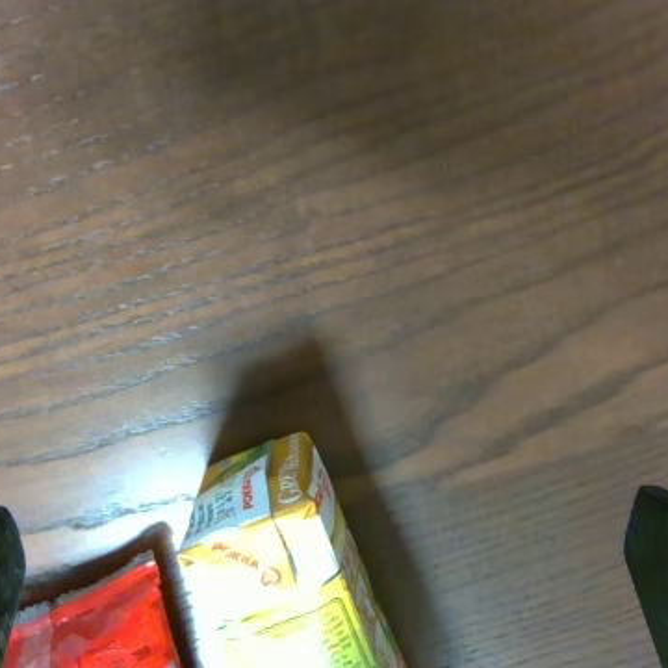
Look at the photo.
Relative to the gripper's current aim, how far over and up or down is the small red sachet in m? 0.066 metres to the left and 0.093 metres down should do it.
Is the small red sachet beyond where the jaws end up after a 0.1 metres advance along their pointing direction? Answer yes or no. No.
